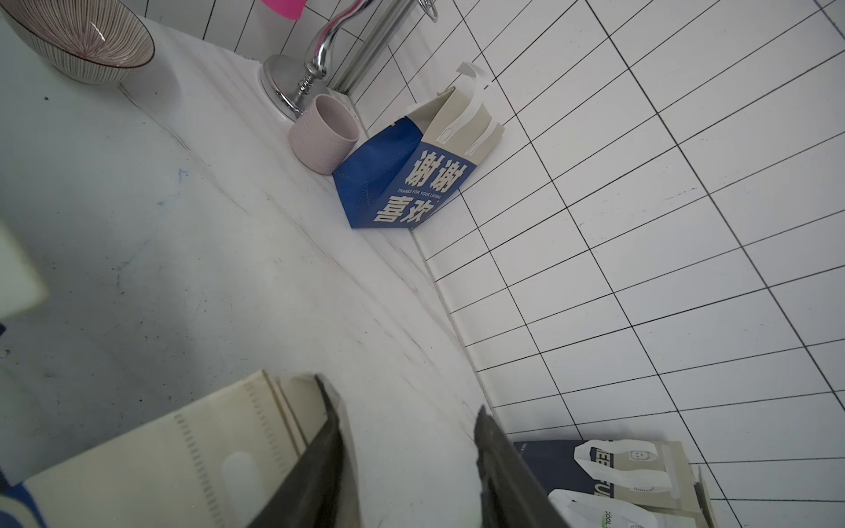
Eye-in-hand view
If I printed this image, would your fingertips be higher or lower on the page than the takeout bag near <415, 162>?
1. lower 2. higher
1. lower

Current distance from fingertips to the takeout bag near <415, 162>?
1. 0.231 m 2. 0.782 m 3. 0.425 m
3. 0.425 m

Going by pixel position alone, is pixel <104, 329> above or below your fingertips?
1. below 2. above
2. above

